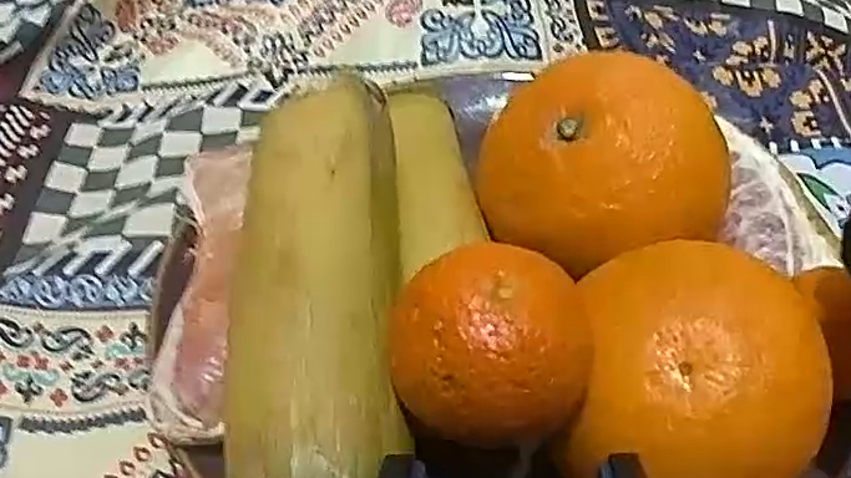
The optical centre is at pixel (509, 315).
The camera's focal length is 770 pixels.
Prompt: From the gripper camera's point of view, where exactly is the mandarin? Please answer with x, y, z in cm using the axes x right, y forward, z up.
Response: (-0.4, 12.8, -1.1)

